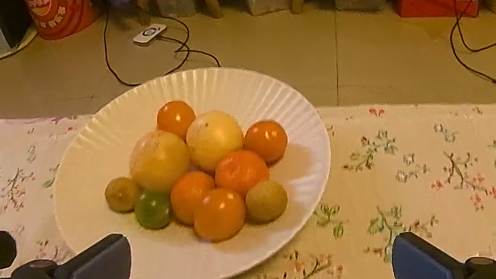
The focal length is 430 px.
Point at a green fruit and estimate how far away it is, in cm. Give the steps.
Location: (151, 208)
Edge pixels: (152, 191), (152, 229)
Size in pixels = 229 - 191 = 38 px
Real size ≈ 2.7 cm
Depth = focal length · real size / size in pixels = 430 · 2.7 / 38 = 30.6 cm
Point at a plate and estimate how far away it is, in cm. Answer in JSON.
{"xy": [167, 260], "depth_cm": 26.1}
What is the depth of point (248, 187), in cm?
28.1
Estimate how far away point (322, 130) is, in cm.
31.0
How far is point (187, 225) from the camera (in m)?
0.301
